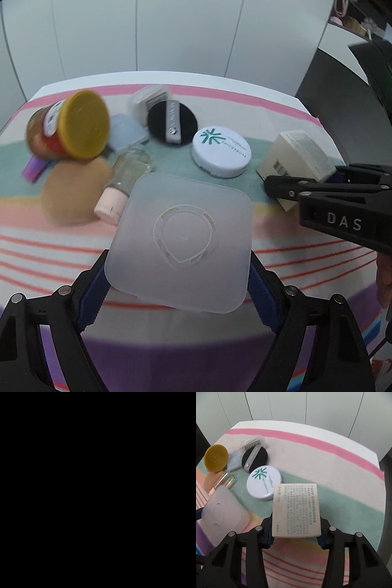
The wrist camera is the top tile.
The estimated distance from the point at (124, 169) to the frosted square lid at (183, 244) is 0.073 m.
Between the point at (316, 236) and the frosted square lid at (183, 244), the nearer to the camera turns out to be the frosted square lid at (183, 244).
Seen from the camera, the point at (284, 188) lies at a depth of 0.135 m.
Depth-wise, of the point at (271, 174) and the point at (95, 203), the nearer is the point at (95, 203).
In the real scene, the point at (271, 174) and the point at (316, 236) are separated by 0.078 m, point to point.
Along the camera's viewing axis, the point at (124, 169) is 0.130 m out.
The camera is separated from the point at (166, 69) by 0.794 m.
